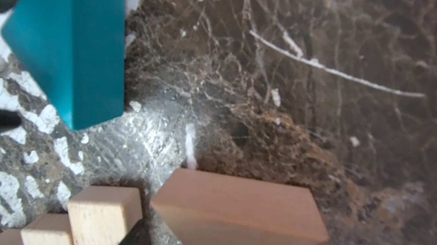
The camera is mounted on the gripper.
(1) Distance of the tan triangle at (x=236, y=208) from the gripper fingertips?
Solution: I estimate 2.9 centimetres.
